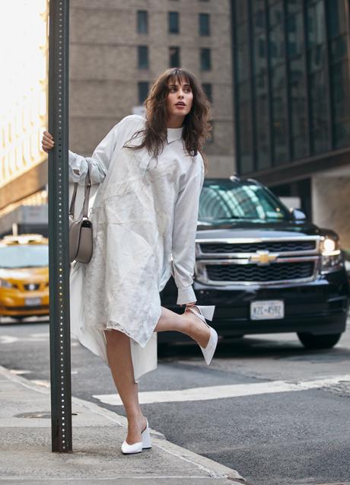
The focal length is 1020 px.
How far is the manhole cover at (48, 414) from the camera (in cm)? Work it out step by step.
Edge pixels: (14, 415), (78, 415)
Actual size ≈ 37.2 cm
Apparent size = 78 − 14 = 64 px
Distance = focal length × actual size / apparent size = 1020 × 37.2 / 64 = 592.9 cm
